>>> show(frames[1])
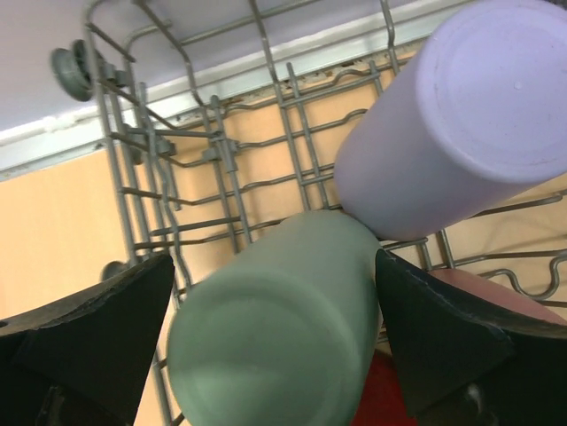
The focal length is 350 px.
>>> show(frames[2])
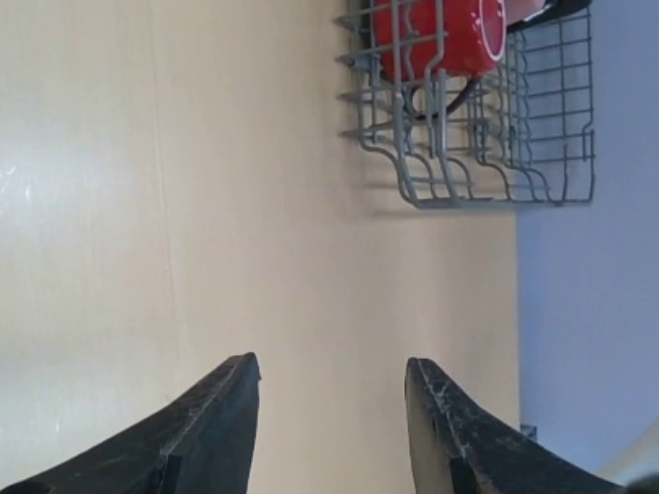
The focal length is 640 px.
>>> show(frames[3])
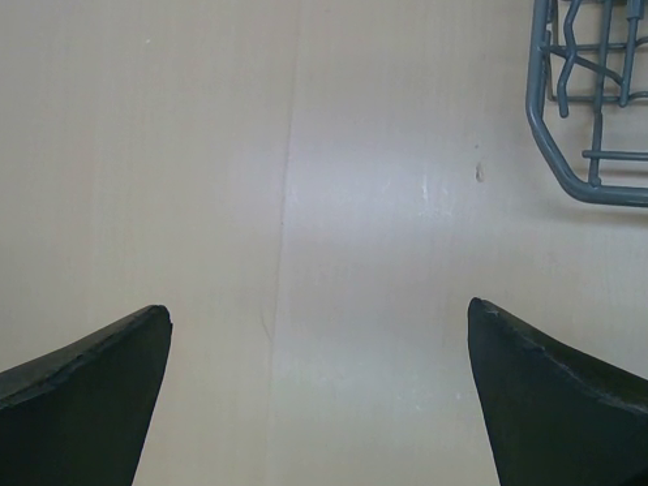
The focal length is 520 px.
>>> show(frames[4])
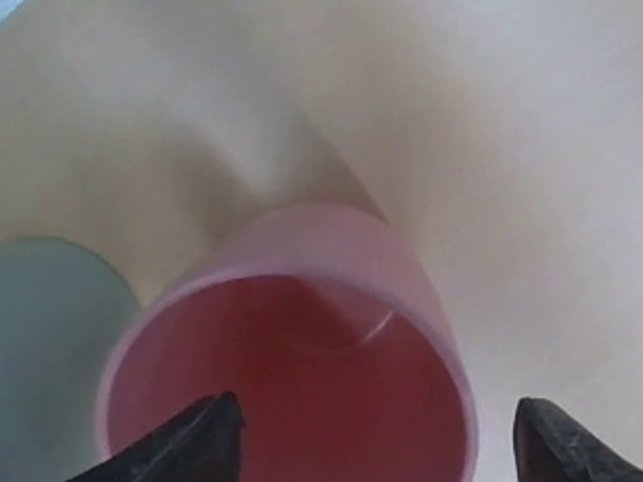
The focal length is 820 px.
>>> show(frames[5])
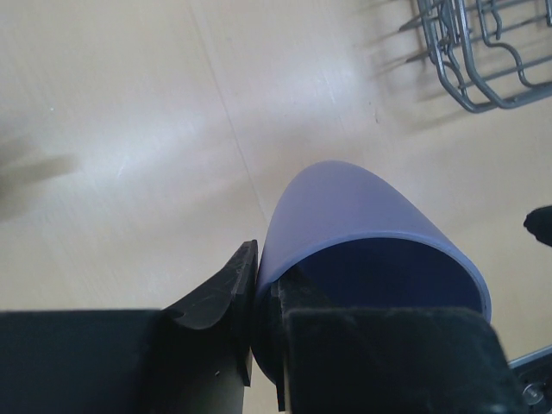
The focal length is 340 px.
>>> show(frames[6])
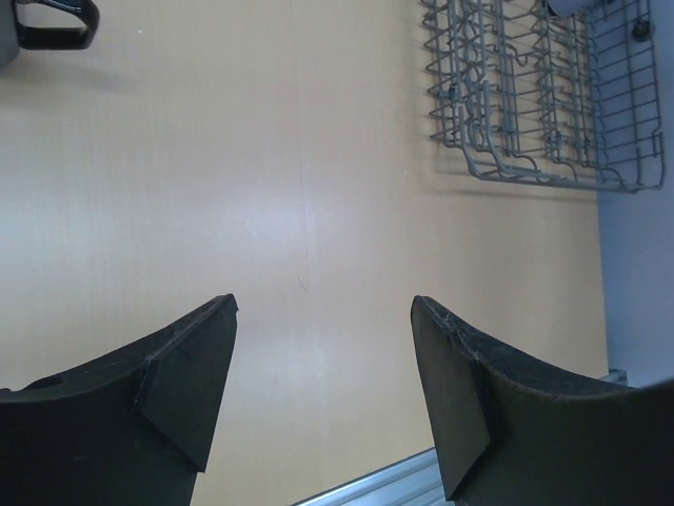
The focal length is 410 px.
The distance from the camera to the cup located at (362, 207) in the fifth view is 110 millimeters.
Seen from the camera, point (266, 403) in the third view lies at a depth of 383 millimeters.
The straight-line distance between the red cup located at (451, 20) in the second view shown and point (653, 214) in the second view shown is 441 millimeters.
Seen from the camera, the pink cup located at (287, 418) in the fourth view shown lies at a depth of 232 millimeters.
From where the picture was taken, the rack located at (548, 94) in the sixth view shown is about 656 millimeters away.
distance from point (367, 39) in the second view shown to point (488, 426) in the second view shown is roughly 484 millimeters
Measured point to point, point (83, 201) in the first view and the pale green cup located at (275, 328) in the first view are 236 millimeters apart.
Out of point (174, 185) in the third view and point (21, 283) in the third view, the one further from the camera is point (21, 283) in the third view.
